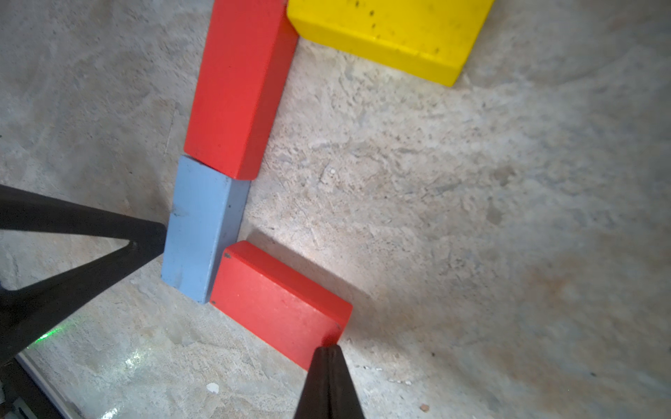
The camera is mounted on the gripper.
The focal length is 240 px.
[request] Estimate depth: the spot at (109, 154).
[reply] Around 5 inches.
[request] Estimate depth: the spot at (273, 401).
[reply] Around 5 inches.
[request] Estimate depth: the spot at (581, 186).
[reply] Around 3 inches.
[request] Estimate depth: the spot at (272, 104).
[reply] Around 4 inches.
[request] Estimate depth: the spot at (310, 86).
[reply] Around 4 inches.
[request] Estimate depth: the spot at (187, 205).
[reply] Around 4 inches.
